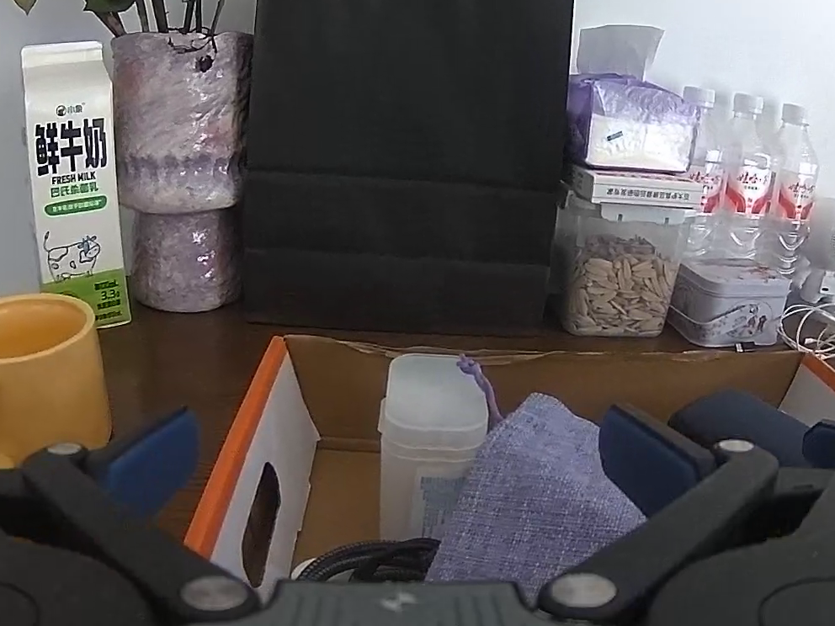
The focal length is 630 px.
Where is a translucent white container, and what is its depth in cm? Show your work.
Position in the image: (435, 409)
Endpoints: (381, 447), (478, 447)
Size in the image = 478 - 381 = 97 px
Real size: about 3.9 cm
Distance from the camera = focal length * real size / size in the image = 630 * 3.9 / 97 = 25.3 cm
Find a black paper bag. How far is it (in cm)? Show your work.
Position in the image: (412, 64)
Endpoints: (251, 74), (565, 94)
Size in the image = sqrt((565 - 251)^2 + (94 - 74)^2) = 315 px
Real size: about 25.0 cm
Distance from the camera = focal length * real size / size in the image = 630 * 25.0 / 315 = 50.0 cm
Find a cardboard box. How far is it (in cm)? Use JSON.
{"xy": [289, 493], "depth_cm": 28.5}
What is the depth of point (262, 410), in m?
0.274
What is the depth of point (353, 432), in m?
0.354
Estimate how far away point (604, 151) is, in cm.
47.0
